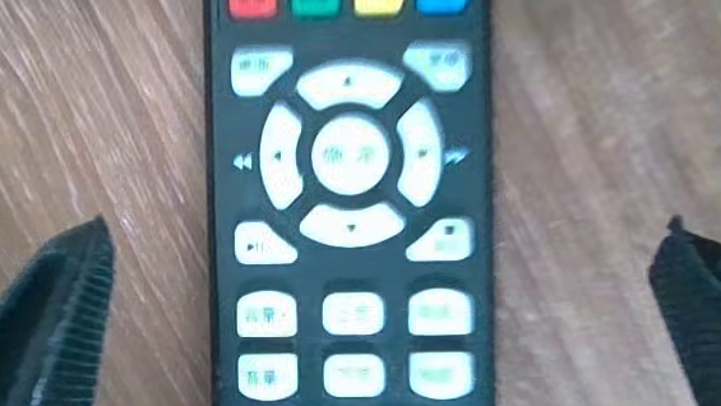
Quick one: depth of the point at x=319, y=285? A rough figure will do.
15 centimeters.
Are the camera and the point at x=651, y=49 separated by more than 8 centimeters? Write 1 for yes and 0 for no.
1
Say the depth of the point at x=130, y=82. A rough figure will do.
16 centimeters or so.
